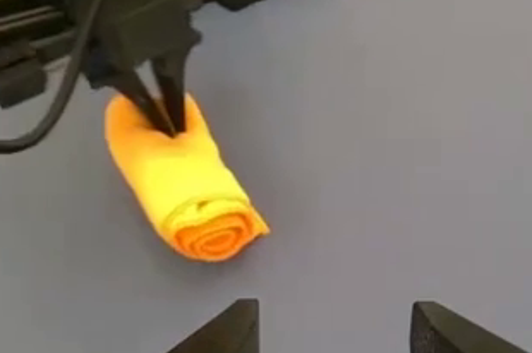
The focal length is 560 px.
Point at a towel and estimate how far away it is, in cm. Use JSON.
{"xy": [194, 201], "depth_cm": 34.1}
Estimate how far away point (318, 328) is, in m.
0.331
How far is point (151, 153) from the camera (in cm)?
36.3
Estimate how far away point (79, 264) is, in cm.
37.6
